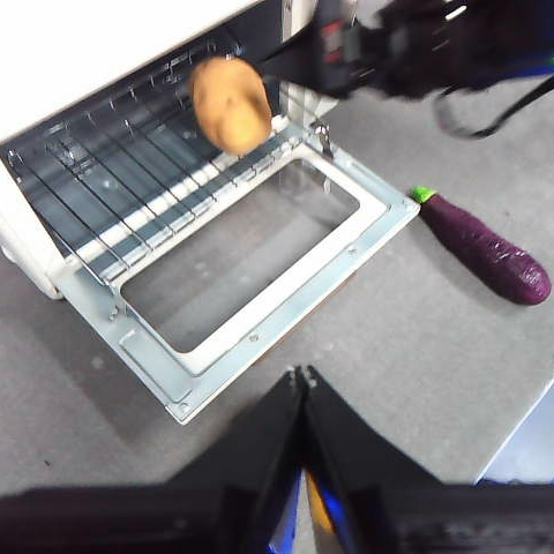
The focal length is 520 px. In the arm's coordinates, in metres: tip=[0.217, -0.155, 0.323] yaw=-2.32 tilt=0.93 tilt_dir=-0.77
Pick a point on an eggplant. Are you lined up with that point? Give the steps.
Eggplant: pixel (504, 266)
Going straight down, the gripper lands at: (293, 550)
Error right in the picture: about 0.194 m
Error up in the picture: about 0.229 m
Picture right, in the arm's axes = (cos(yaw), sin(yaw)) = (cos(-2.32), sin(-2.32)) = (-0.681, -0.732)
Picture up, in the arm's axes = (-sin(yaw), cos(yaw)) = (0.732, -0.681)
Move = error right * picture right + error up * picture up = 0.194 * (-0.681, -0.732) + 0.229 * (0.732, -0.681) = (0.036, -0.298) m
New position = tip + move = (0.217, -0.155) + (0.036, -0.298) = (0.253, -0.453) m
Distance to move = sqrt(0.036^2 + (-0.298)^2) = 0.300 m
Lined up (within 0.02 m)? 0.300 >= 0.02, so no
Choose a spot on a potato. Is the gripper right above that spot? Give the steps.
Potato: pixel (227, 89)
Going straight down, the gripper lands at: (293, 550)
Error right in the picture: about -0.054 m
Error up in the picture: about 0.309 m
Picture right, in the arm's axes = (cos(yaw), sin(yaw)) = (cos(-2.32), sin(-2.32)) = (-0.681, -0.732)
Picture up, in the arm's axes = (-sin(yaw), cos(yaw)) = (0.732, -0.681)
Move = error right * picture right + error up * picture up = -0.054 * (-0.681, -0.732) + 0.309 * (0.732, -0.681) = (0.263, -0.171) m
New position = tip + move = (0.217, -0.155) + (0.263, -0.171) = (0.480, -0.326) m
Distance to move = sqrt(0.263^2 + (-0.171)^2) = 0.314 m
Lined up (within 0.02 m)? 0.314 >= 0.02, so no
